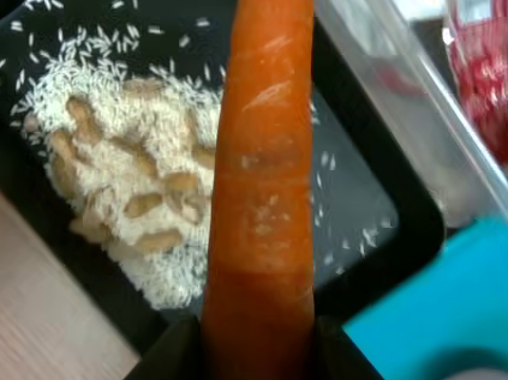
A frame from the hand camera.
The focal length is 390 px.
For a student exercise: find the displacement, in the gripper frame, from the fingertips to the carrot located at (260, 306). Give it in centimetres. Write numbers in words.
zero centimetres to the right; two centimetres up; one centimetre back

